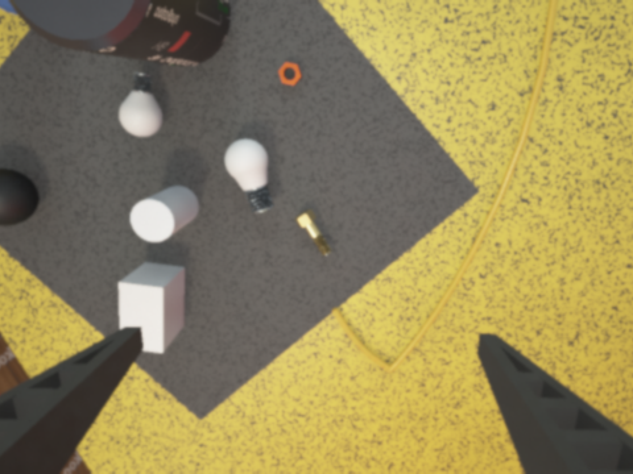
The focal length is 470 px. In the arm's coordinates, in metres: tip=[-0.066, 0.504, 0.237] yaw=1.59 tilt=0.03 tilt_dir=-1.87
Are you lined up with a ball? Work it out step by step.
Ball: pixel (3, 196)
Where the gripper would land: (343, 194)
Error right in the picture ~ -0.222 m
Error up in the picture ~ 0.000 m
Picture right, in the arm's axes = (cos(yaw), sin(yaw)) = (cos(1.59), sin(1.59)) = (-0.019, 1.000)
Picture up, in the arm's axes = (-sin(yaw), cos(yaw)) = (-1.000, -0.019)
Move = error right * picture right + error up * picture up = -0.222 * (-0.019, 1.000) + 0.000 * (-1.000, -0.019) = (0.004, -0.222) m
Target = tip + move = (-0.066, 0.504) + (0.004, -0.222) = (-0.062, 0.282) m
Distance to move = sqrt(0.004**2 + (-0.222)**2) = 0.222 m
Lined up (within 0.02 m)? 0.222 >= 0.02, so no
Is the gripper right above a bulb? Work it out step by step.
Bulb: pixel (251, 173)
Where the gripper would land: (343, 194)
Error right in the picture ~ -0.060 m
Error up in the picture ~ 0.018 m
Picture right, in the arm's axes = (cos(yaw), sin(yaw)) = (cos(1.59), sin(1.59)) = (-0.019, 1.000)
Picture up, in the arm's axes = (-sin(yaw), cos(yaw)) = (-1.000, -0.019)
Move = error right * picture right + error up * picture up = -0.060 * (-0.019, 1.000) + 0.018 * (-1.000, -0.019) = (-0.017, -0.060) m
Target = tip + move = (-0.066, 0.504) + (-0.017, -0.060) = (-0.083, 0.444) m
Distance to move = sqrt((-0.017)**2 + (-0.060)**2) = 0.062 m
Lined up (within 0.02 m)? 0.062 >= 0.02, so no
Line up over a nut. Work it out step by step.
Nut: pixel (282, 74)
Where the gripper would land: (343, 194)
Error right in the picture ~ -0.040 m
Error up in the picture ~ 0.080 m
Picture right, in the arm's axes = (cos(yaw), sin(yaw)) = (cos(1.59), sin(1.59)) = (-0.019, 1.000)
Picture up, in the arm's axes = (-sin(yaw), cos(yaw)) = (-1.000, -0.019)
Move = error right * picture right + error up * picture up = -0.040 * (-0.019, 1.000) + 0.080 * (-1.000, -0.019) = (-0.079, -0.042) m
Target = tip + move = (-0.066, 0.504) + (-0.079, -0.042) = (-0.145, 0.462) m
Distance to move = sqrt((-0.079)**2 + (-0.042)**2) = 0.089 m
Already lined up (within 0.02 m)? 0.089 >= 0.02, so no
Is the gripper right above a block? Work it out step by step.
Block: pixel (153, 303)
Where the gripper would land: (343, 194)
Error right in the picture ~ -0.127 m
Error up in the picture ~ -0.072 m
Picture right, in the arm's axes = (cos(yaw), sin(yaw)) = (cos(1.59), sin(1.59)) = (-0.019, 1.000)
Picture up, in the arm's axes = (-sin(yaw), cos(yaw)) = (-1.000, -0.019)
Move = error right * picture right + error up * picture up = -0.127 * (-0.019, 1.000) + (-0.072) * (-1.000, -0.019) = (0.074, -0.126) m
Target = tip + move = (-0.066, 0.504) + (0.074, -0.126) = (0.008, 0.378) m
Distance to move = sqrt(0.074**2 + (-0.126)**2) = 0.146 m
Lined up (within 0.02 m)? 0.146 >= 0.02, so no
